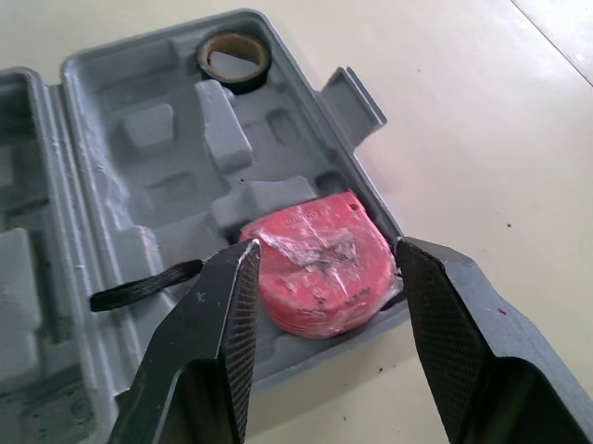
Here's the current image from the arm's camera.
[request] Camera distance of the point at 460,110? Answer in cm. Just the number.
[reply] 21.0
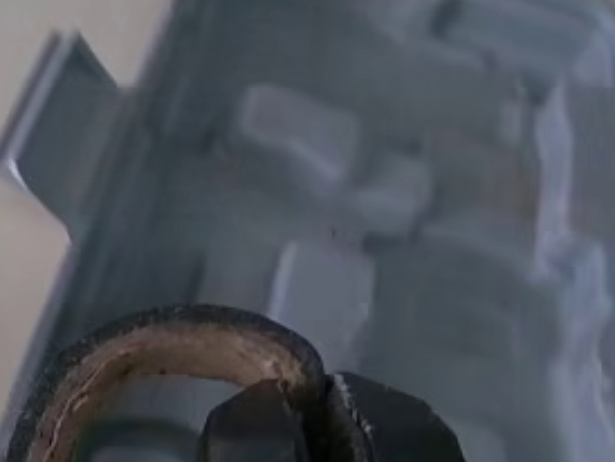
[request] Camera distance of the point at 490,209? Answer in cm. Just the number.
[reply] 22.8
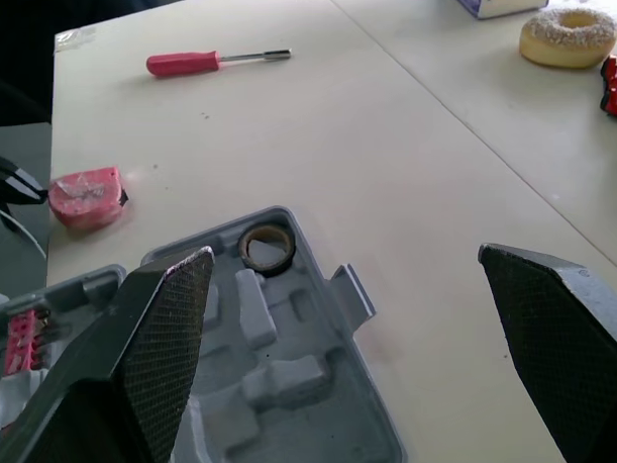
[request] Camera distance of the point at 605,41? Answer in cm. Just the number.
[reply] 38.6
